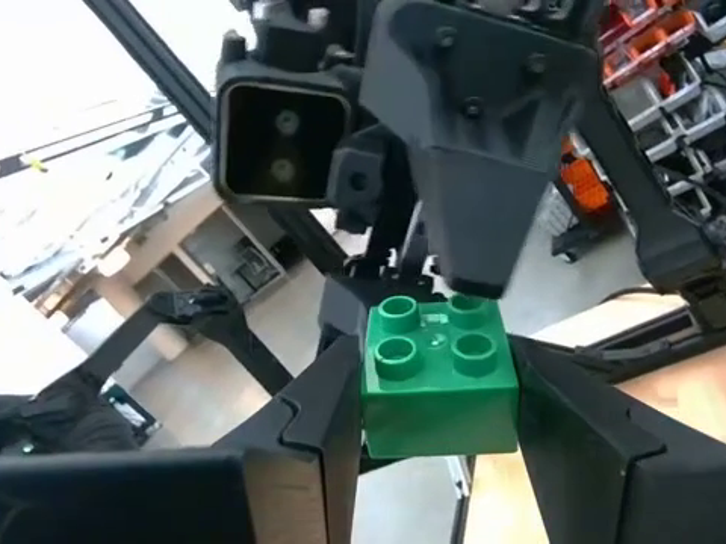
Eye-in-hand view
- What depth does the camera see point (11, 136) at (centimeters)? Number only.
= 274.8
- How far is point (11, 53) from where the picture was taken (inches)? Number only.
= 105.7
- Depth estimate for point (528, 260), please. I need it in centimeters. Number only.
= 305.3
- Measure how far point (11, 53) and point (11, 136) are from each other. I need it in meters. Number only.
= 0.429
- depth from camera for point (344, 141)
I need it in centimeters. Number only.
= 18.0
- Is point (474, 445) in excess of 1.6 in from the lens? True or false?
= true
